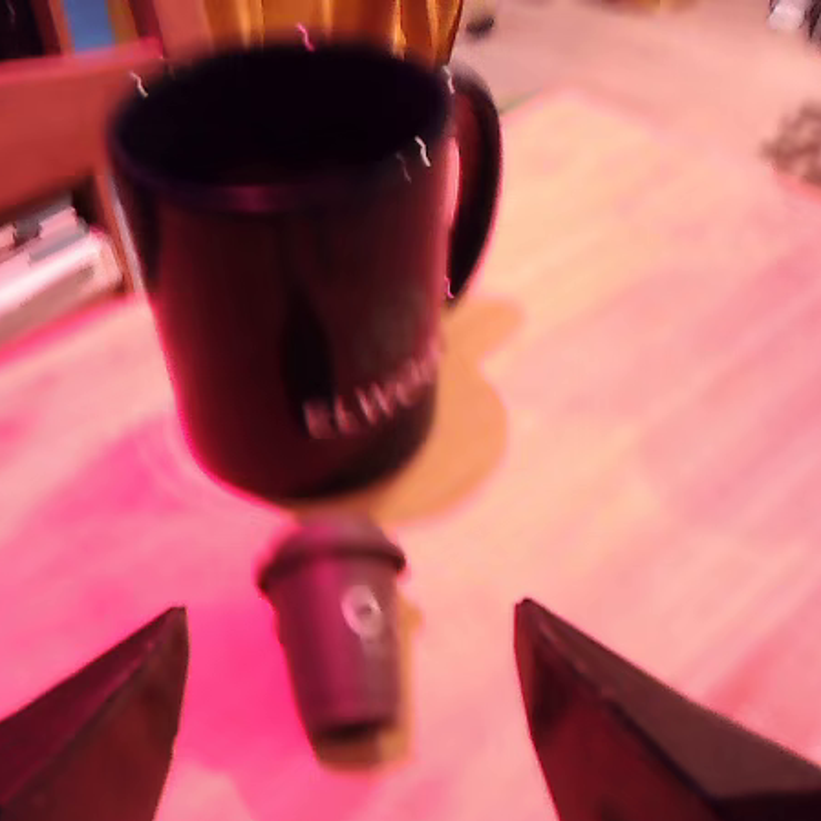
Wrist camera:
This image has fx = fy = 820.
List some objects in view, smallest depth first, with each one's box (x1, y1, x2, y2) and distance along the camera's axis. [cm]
black mug: [108, 44, 501, 497], 16.9 cm
small dark toy cup: [260, 517, 406, 739], 17.5 cm

